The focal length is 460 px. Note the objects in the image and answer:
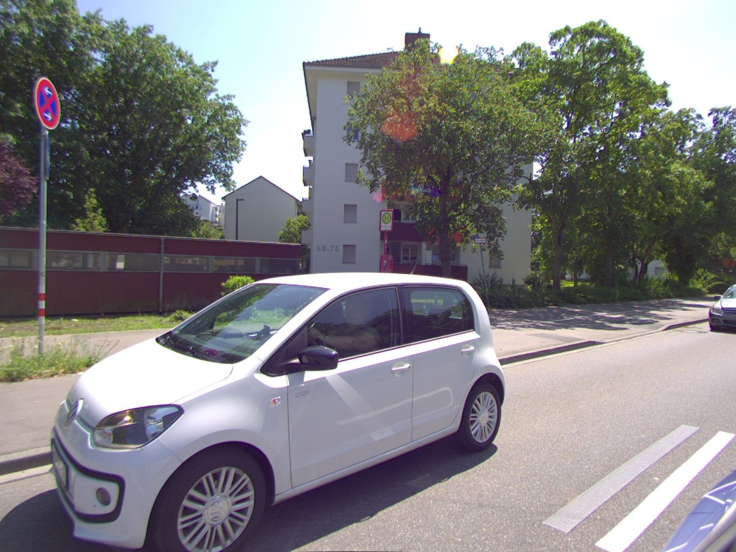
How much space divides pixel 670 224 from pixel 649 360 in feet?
99.2

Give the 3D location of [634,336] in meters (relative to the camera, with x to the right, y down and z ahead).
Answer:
(6.89, 1.50, 12.09)

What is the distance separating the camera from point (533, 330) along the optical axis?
1165 centimetres

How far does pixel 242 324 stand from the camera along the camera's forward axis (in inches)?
152

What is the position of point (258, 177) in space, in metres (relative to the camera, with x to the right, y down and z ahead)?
(-16.92, -14.57, 69.62)

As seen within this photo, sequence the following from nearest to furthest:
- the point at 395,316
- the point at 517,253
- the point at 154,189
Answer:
the point at 395,316 < the point at 517,253 < the point at 154,189

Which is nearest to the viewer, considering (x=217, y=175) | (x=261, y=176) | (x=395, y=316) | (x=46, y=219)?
(x=395, y=316)

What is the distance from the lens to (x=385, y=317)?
3.72 metres

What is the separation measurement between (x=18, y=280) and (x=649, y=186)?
970 inches

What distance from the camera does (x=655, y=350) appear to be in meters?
9.82

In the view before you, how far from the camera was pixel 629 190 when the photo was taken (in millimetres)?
25995

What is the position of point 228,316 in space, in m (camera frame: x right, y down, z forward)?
(-1.18, 0.33, 3.81)

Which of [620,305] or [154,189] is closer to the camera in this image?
[620,305]

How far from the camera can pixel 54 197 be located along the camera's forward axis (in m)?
34.0

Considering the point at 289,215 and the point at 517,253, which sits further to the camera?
the point at 289,215

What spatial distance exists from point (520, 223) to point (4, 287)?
28.3 meters

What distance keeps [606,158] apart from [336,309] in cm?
2230

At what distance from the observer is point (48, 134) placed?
5.62 metres

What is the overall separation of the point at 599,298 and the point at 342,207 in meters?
16.1

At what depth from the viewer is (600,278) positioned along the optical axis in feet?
93.3

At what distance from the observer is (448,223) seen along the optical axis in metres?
19.4

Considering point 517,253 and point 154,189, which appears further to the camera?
point 154,189

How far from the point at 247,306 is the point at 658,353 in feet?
28.8
